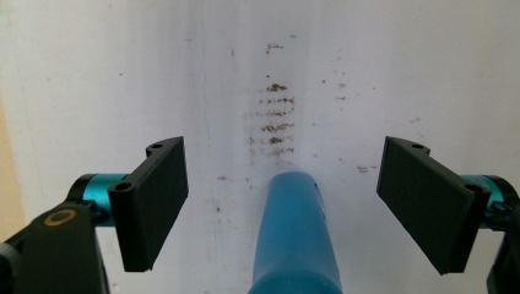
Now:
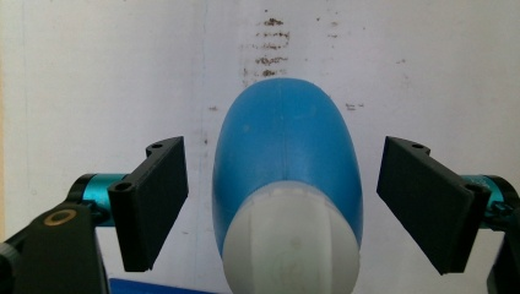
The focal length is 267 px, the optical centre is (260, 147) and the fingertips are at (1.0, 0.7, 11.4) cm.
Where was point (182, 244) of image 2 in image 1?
out of view
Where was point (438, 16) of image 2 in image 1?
[455, 70]
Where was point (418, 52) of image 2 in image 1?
[434, 109]
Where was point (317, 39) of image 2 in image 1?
[323, 103]
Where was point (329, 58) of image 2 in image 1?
[338, 121]
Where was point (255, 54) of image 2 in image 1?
[260, 122]
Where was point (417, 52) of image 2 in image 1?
[433, 109]
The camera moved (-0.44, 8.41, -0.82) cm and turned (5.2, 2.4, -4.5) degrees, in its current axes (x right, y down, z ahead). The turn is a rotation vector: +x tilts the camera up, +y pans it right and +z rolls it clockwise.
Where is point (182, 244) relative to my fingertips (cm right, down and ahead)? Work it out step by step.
Same point in image 1: out of view, so can't triangulate
Estimated depth: about 26.7 cm
Right of the camera = (x - centre x) * depth / focal length = (182 - 260) * 26.7 / 267 = -7.8 cm
Down from the camera = (y - centre y) * depth / focal length = (244 - 147) * 26.7 / 267 = 9.7 cm
From the fingertips = (right, down, depth) - fingertips = (-7.8, 9.7, 26.7) - (1.0, 0.7, 11.4) = (-8.8, 9.0, 15.3) cm
Between the fingers? no
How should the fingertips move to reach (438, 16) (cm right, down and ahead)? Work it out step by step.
Same point in image 1: (455, 70)
Lens distortion: small
Corrected for the turn = (455, 70) rotated by (-5.2, -2.4, 4.5) degrees = (439, 112)
Shift in y = 112 - 16 = 96 px
Pixels from centre = 112 - 147 = -35 px
Depth = (focal length * move down - pixels from centre * move ahead) / shift = (267 * 8.41 - (-35) * (-0.82)) / 96 = (2245.47 - 28.7) / 96 = 2216.77 / 96 = 23.1 cm
Right of the camera: about 15.6 cm
Down from the camera: about -11.5 cm
From the fingertips = (right, down, depth) - fingertips = (15.6, -11.5, 23.1) - (1.0, 0.7, 11.4) = (14.6, -12.2, 11.7) cm
Between the fingers? no
